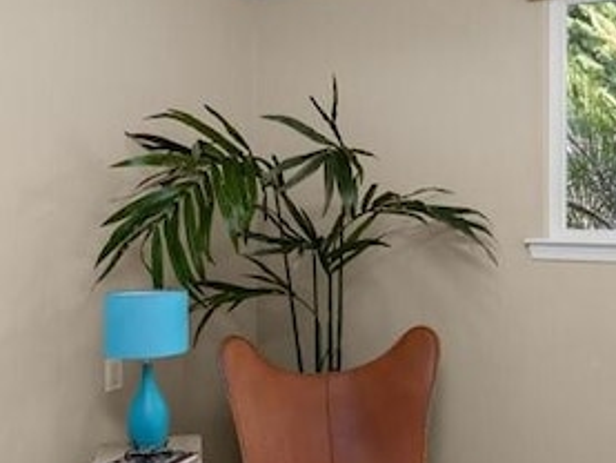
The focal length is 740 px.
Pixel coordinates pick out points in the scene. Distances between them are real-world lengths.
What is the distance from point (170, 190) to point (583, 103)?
5.13 ft

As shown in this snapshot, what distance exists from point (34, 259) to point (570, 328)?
1.87 meters

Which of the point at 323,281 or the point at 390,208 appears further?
the point at 323,281

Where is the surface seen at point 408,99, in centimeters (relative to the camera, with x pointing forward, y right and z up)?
(303, 42, 55)

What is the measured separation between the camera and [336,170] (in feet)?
8.34

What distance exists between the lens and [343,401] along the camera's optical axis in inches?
104

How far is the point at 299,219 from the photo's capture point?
2739 millimetres

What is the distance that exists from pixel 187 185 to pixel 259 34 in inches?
52.0

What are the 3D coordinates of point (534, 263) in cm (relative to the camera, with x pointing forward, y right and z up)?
(276, 88, -12)

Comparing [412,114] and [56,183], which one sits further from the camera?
[412,114]

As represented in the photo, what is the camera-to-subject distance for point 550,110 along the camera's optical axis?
2707 mm

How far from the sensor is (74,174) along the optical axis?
2570 mm

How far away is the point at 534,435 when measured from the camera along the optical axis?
279 cm

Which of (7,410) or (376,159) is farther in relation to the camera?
(376,159)

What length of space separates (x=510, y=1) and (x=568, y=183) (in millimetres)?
748

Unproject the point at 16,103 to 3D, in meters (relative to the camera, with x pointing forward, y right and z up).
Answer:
(2.38, -0.87, 0.39)

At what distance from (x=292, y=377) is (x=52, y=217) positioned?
957 millimetres

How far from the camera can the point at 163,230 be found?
2.32 m

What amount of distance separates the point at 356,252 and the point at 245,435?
2.56 ft

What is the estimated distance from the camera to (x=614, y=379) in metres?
2.61

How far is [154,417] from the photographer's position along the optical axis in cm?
231
